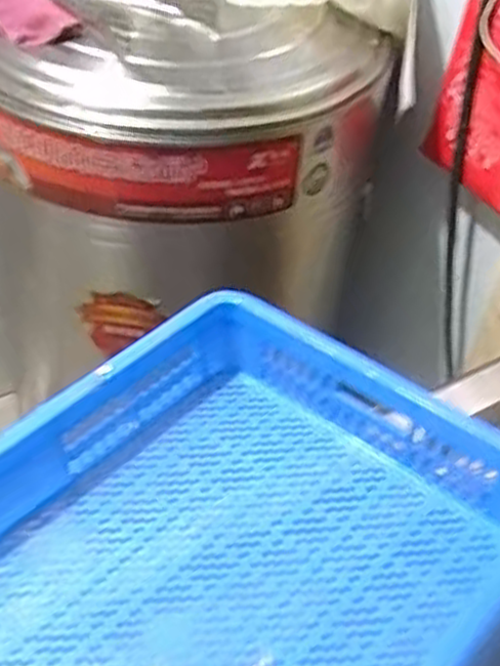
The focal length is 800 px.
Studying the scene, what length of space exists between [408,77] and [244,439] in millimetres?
726

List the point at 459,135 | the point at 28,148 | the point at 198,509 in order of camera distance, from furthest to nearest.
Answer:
the point at 459,135, the point at 28,148, the point at 198,509

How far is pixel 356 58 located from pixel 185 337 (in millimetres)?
550

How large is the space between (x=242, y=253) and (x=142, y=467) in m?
0.621

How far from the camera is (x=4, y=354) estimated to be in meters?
1.751

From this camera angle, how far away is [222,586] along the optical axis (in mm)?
701

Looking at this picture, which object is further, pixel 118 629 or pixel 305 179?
pixel 305 179

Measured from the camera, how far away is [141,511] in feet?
2.502

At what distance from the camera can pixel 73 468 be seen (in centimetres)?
78.0

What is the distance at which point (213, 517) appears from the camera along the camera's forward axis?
76.1 centimetres

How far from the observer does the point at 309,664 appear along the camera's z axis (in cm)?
64.5

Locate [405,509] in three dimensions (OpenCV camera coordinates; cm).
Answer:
(15.0, 17.1, 76.5)

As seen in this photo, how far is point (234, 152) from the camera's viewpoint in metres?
1.029

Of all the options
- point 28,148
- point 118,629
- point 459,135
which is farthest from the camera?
point 459,135

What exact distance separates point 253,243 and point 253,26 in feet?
1.100

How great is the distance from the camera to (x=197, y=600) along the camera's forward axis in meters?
0.690

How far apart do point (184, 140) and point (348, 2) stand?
0.389 meters

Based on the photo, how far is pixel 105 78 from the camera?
106.4 centimetres

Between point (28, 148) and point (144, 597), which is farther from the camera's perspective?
point (28, 148)

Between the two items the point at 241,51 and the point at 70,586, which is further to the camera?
the point at 241,51

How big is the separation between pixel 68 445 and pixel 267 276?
70.6cm

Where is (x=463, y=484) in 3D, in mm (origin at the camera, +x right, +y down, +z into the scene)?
(207, 146, 766)

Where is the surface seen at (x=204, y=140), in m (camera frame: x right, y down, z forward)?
(-0.057, -0.237, 1.017)
